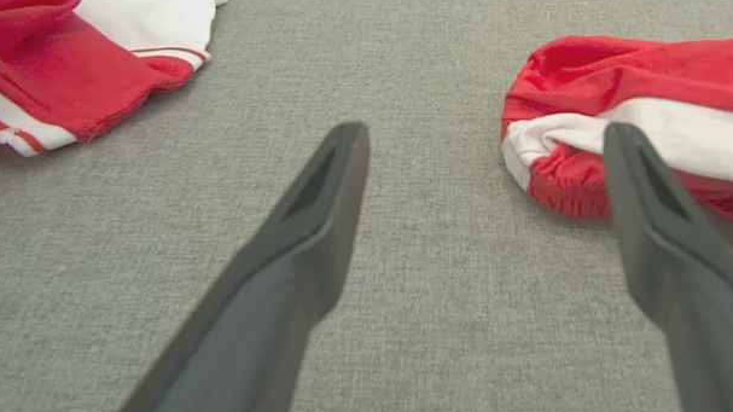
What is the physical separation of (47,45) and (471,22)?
207 mm

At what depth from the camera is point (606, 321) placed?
18.4cm

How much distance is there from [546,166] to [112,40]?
23.8 cm

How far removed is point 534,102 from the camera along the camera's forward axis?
211 millimetres

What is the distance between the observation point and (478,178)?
22.8 centimetres

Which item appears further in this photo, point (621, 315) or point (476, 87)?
point (476, 87)

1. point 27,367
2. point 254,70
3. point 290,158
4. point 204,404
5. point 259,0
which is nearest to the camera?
point 204,404

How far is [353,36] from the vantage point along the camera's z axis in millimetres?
308

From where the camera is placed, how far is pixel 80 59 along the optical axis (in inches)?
11.20

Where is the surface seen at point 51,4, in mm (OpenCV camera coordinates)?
(-150, -97, 296)

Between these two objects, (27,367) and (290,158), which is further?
(290,158)

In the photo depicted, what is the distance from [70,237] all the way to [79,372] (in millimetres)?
55

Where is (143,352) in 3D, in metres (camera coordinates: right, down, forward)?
(-0.067, 0.044, 0.203)

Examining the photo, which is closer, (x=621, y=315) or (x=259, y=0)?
(x=621, y=315)

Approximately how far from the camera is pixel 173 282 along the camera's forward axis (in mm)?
217

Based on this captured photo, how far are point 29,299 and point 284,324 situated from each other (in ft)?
0.575

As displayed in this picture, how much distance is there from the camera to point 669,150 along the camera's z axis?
16.7cm

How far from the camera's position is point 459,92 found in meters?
0.266

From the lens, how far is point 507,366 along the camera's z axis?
7.14 inches

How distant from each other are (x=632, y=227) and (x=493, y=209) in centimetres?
13.5

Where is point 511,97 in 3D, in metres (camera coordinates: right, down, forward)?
(0.056, -0.042, 0.218)

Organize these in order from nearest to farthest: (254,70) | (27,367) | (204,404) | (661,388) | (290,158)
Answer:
(204,404)
(661,388)
(27,367)
(290,158)
(254,70)

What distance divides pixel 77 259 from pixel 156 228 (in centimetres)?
2.7
